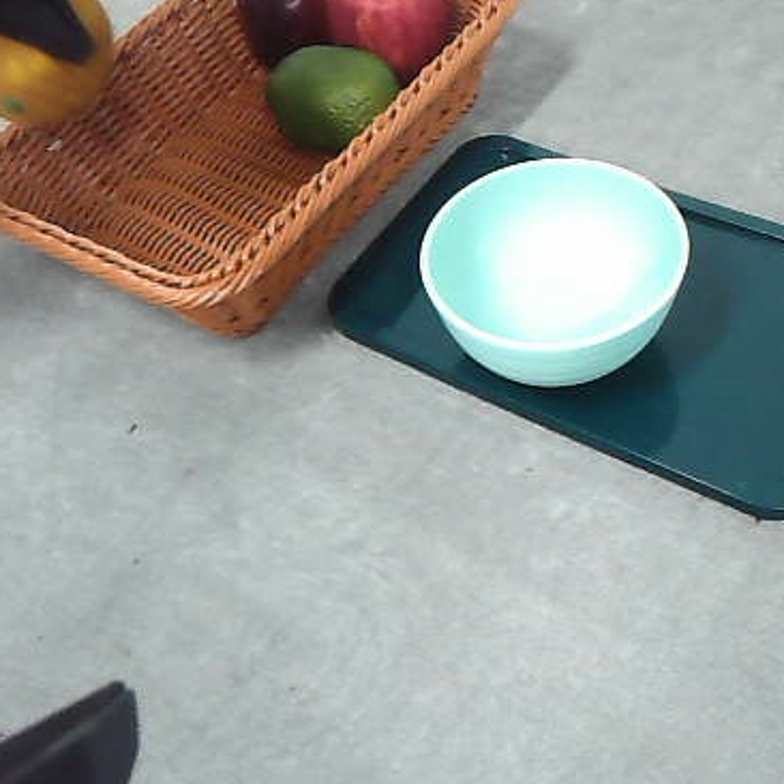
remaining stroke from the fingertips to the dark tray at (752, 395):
32.5 cm
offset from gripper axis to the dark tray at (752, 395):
right: 12.1 cm, down: 5.3 cm
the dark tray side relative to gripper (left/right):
right
